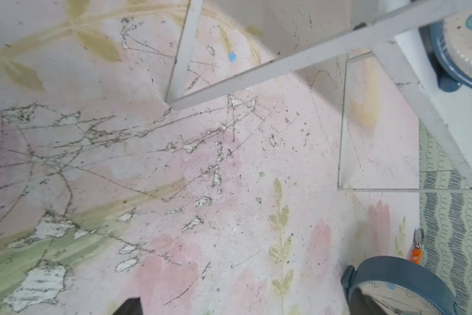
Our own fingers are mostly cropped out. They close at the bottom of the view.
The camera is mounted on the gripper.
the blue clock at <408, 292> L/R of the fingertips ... right
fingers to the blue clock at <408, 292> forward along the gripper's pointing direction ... 0.160 m
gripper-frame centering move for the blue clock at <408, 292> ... 0.189 m right and 0.192 m down
